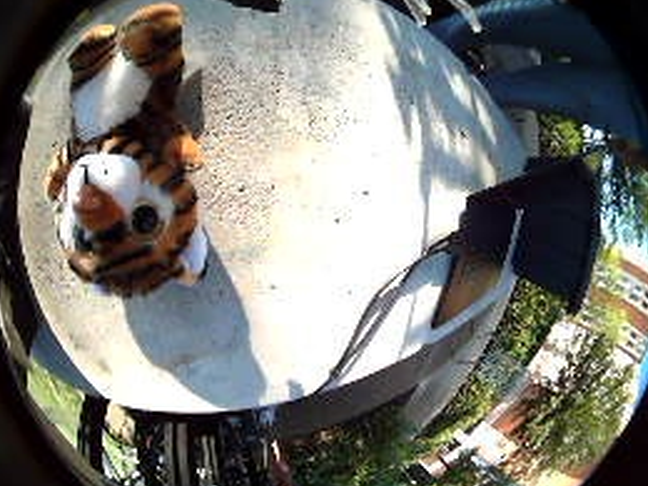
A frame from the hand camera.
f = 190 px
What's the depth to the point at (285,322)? Maybe 17.9 centimeters.
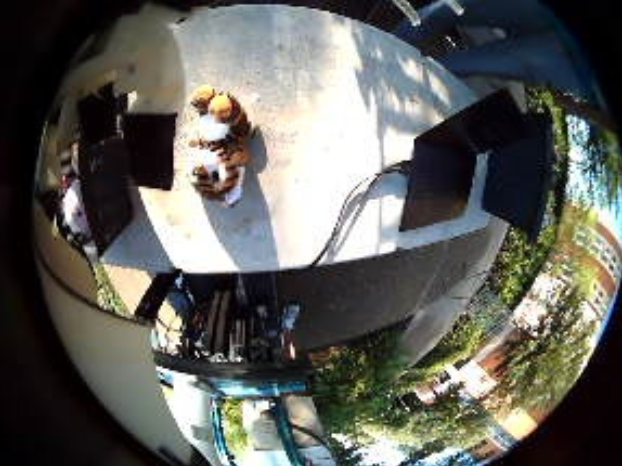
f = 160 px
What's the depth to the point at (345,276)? Maybe 116.8 centimeters.
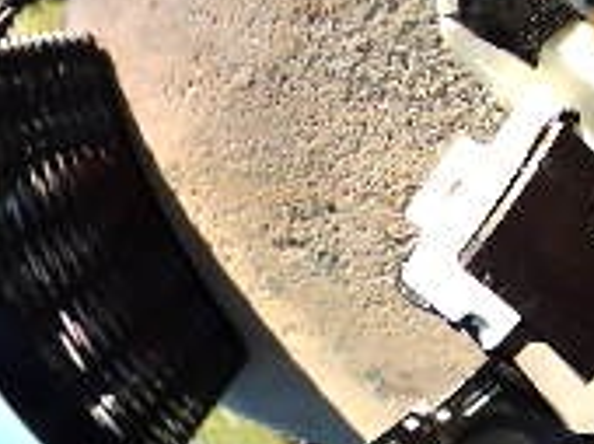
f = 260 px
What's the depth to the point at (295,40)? Maybe 8.6 centimeters.
